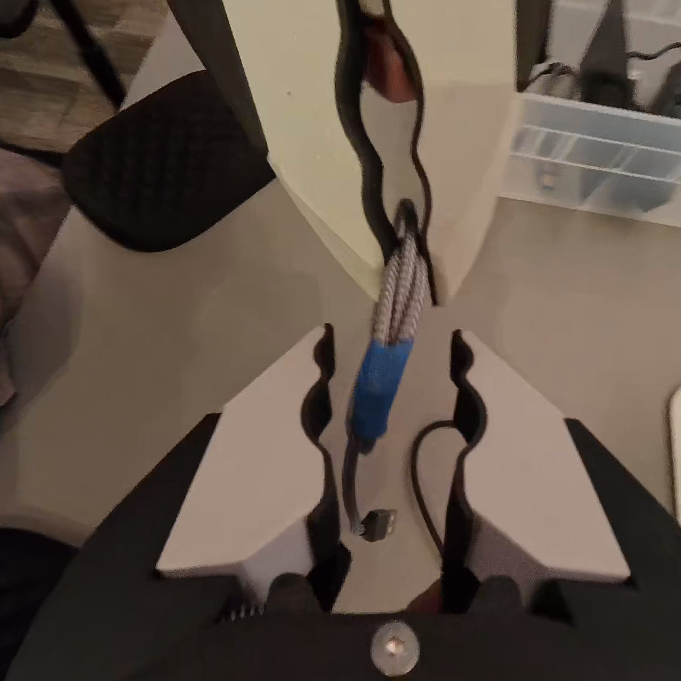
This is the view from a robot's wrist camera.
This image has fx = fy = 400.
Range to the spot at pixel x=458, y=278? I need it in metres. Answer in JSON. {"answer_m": 0.113}
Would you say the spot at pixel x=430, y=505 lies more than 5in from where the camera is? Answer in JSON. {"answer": true}
